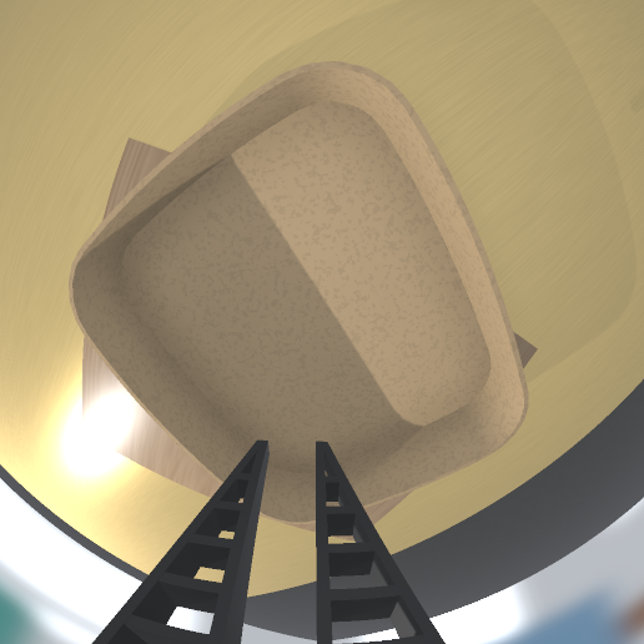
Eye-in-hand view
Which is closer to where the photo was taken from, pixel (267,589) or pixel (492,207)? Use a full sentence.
Measured from the camera, the closer of pixel (267,589) and pixel (492,207) is pixel (492,207).

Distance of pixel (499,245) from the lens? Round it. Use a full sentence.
The distance between the lens and pixel (499,245) is 0.20 meters.

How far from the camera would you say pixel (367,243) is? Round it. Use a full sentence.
From where the picture was taken, pixel (367,243) is about 0.20 meters away.

